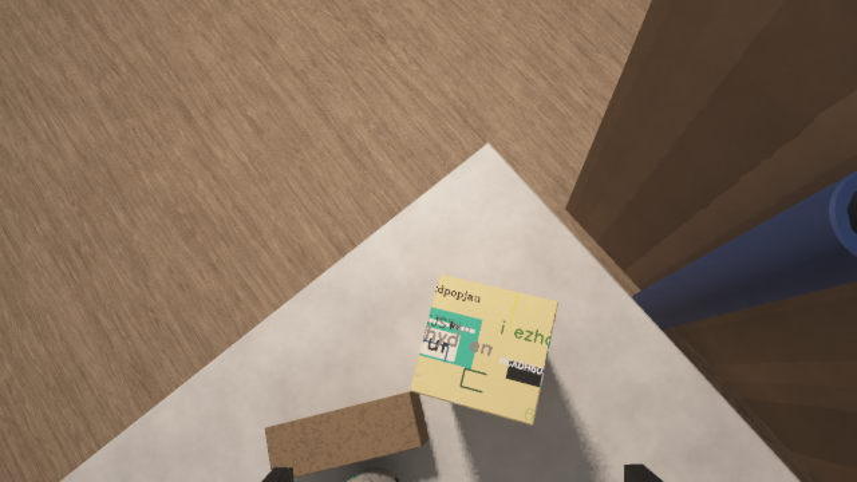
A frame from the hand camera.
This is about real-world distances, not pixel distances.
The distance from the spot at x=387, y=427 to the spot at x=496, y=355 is 17.8 cm.
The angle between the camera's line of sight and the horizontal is 75°.
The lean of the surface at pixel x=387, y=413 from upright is 90°.
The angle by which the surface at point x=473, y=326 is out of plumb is 90°.
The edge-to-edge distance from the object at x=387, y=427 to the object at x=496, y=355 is 2.4 cm.
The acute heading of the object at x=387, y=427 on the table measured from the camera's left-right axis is 14°.
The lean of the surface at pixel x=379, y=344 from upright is 90°.
